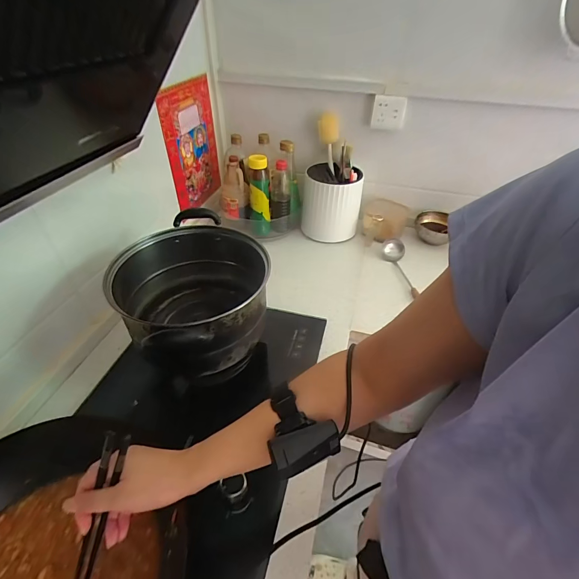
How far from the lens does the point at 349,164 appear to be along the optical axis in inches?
39.72

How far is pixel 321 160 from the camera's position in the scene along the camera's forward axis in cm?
107.9

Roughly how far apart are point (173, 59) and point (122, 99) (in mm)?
165

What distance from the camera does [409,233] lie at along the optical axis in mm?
1125

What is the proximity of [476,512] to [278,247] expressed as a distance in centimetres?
88.3

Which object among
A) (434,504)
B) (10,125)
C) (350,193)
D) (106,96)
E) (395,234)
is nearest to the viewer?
(434,504)

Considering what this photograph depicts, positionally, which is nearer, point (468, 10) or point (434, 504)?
point (434, 504)

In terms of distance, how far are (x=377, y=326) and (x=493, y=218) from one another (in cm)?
63.3

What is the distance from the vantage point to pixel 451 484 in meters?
0.246

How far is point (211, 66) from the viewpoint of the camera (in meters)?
0.986

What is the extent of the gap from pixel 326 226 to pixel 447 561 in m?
0.976

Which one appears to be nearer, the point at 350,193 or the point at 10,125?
the point at 10,125

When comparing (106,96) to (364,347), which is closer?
(364,347)

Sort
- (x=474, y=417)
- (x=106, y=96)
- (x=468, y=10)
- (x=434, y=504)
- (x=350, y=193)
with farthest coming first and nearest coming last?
(x=350, y=193) > (x=106, y=96) > (x=468, y=10) > (x=434, y=504) > (x=474, y=417)

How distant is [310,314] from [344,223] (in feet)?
1.404

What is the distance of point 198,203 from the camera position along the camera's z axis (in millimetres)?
1054

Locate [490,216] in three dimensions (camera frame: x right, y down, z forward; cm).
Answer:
(14.4, -5.3, 23.6)

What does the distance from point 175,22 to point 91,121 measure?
321 millimetres

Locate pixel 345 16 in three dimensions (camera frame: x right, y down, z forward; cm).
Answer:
(9.2, -45.1, 54.1)

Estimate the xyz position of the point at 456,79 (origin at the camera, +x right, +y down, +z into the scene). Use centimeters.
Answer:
(43.7, -55.0, 85.9)

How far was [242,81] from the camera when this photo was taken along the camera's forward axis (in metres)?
0.884

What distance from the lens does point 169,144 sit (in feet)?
2.854

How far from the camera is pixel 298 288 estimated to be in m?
0.925
